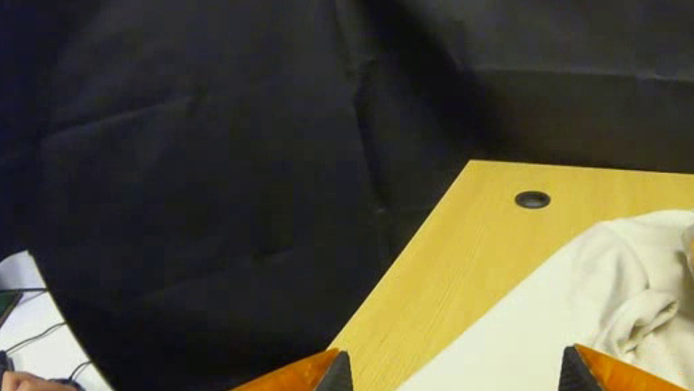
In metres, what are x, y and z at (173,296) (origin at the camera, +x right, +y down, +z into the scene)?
(-0.313, 0.195, 0.691)

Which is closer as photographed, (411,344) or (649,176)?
(411,344)

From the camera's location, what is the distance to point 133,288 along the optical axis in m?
0.66

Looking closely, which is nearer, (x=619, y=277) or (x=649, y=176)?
(x=619, y=277)

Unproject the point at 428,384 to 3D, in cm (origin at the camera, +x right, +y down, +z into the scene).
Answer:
(5.4, 16.4, 29.4)

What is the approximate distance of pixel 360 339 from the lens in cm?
38.3

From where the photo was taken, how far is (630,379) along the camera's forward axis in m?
0.09

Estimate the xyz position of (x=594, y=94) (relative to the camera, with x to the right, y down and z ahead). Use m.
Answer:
(0.368, -0.177, 0.552)

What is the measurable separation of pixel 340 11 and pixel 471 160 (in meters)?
0.39

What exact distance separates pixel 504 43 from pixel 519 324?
49.3cm

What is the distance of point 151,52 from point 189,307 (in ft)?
1.55

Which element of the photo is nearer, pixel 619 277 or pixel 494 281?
pixel 619 277

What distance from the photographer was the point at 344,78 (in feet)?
2.46

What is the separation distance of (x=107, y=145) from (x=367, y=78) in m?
0.47

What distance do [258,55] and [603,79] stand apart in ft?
1.79

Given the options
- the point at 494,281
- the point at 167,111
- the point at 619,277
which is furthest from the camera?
the point at 167,111

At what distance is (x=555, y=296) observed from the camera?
34.7 cm

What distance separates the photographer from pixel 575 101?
22.62 inches

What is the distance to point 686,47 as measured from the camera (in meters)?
0.43

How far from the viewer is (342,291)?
86.7 cm

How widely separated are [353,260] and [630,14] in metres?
0.71

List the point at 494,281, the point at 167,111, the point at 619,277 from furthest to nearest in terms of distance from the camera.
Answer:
the point at 167,111 > the point at 494,281 > the point at 619,277

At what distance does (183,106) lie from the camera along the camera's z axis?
0.62m
